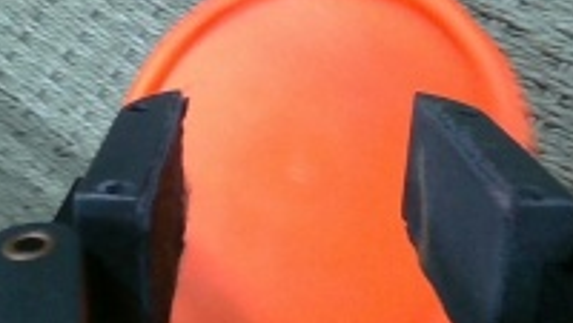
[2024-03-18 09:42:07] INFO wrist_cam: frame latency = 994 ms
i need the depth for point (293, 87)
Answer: 8.6 inches.
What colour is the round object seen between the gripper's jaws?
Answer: Bright orange
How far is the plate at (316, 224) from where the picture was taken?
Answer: 8.2 inches.
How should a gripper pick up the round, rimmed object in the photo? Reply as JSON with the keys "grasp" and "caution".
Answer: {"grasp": "Pinch the raised rim with one jaw on each side of it", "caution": "Use gentle force so the rim doesn't bend or slip"}
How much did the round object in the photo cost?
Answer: The photo can't show what it cost, so I can't tell.
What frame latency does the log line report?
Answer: The log line reports a frame latency of 994 ms.
